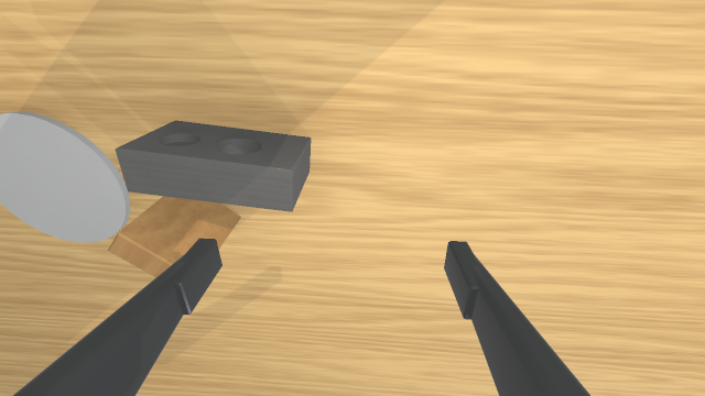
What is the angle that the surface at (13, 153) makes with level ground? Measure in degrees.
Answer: 0°
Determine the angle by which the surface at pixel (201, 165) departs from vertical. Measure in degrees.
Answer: 89°
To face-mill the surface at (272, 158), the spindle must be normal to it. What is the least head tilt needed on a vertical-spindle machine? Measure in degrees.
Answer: 90°
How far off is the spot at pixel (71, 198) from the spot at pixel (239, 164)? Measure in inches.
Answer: 6 in
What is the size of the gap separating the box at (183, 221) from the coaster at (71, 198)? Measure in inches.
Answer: 1 in
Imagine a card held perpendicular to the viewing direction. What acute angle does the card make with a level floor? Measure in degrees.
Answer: 30°
